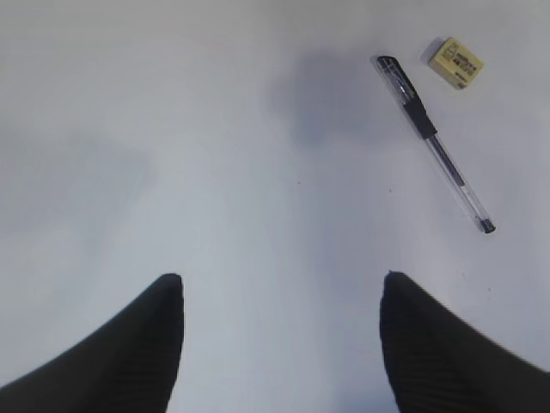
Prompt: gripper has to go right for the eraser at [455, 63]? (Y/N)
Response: Y.

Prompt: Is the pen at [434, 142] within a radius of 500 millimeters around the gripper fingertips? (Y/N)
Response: Y.

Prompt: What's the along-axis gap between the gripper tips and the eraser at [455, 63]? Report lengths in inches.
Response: ~8.6 inches.

